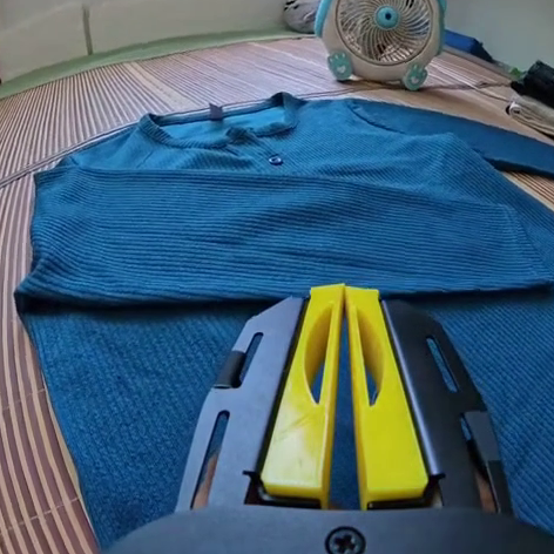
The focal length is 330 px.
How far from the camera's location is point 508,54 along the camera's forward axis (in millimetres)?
1086

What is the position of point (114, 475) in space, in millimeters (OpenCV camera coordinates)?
(-99, 112, 162)

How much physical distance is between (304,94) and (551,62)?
1.271m

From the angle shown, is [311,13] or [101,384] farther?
[311,13]

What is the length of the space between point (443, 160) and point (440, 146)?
30mm

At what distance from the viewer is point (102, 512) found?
145 millimetres

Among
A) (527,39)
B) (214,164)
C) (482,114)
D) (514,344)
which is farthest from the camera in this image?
(527,39)

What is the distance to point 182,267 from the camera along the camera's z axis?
11.13 inches

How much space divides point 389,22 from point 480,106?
0.319 meters

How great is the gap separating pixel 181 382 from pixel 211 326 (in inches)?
1.87

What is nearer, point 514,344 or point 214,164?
point 514,344

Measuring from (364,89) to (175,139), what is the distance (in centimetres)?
48.7

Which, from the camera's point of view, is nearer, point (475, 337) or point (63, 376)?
point (63, 376)

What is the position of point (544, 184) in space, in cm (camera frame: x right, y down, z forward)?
(42.7, -15.9, 41.5)

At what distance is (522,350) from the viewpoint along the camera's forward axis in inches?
9.21

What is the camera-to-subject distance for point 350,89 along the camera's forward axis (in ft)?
2.245

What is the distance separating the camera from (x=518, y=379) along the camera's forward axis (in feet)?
0.712

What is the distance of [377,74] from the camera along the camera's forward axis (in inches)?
28.54

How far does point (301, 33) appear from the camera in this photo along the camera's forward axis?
4.284 ft

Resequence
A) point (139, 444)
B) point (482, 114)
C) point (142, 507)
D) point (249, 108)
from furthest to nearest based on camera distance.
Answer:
point (482, 114), point (249, 108), point (139, 444), point (142, 507)

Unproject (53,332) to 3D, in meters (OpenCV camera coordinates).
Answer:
(-0.172, 0.039, 0.224)

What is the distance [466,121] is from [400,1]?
1.247 feet

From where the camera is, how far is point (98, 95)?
68.7 centimetres
